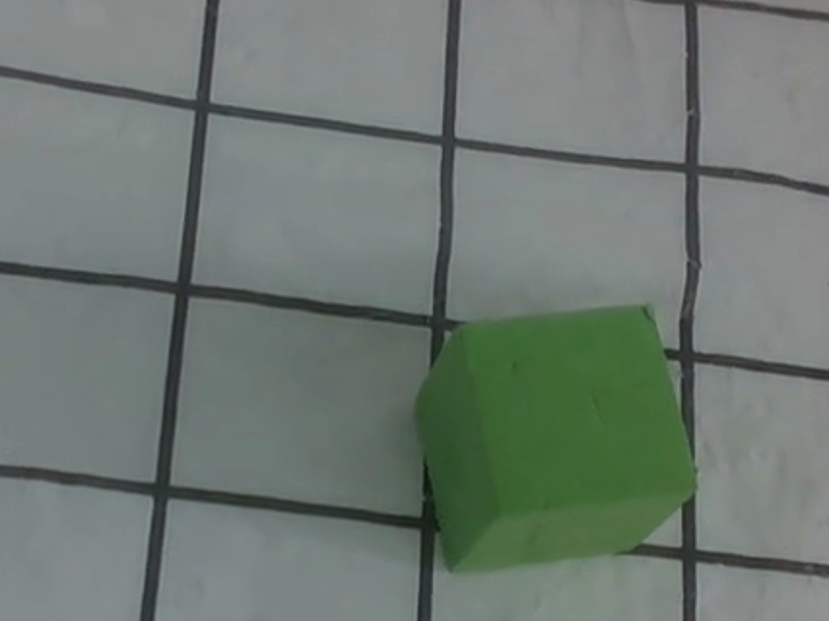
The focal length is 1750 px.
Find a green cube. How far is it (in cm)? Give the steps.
Pixel: (552, 437)
Endpoints: (424, 454), (680, 419)
Size in the image = √((680 − 424)² + (454 − 419)²) = 258 px
Real size ≈ 4.5 cm
Distance from the camera = focal length × real size ÷ size in the image = 1750 × 4.5 ÷ 258 = 30.5 cm
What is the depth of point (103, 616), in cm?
29.8
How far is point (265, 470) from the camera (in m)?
0.312
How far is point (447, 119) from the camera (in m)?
0.344
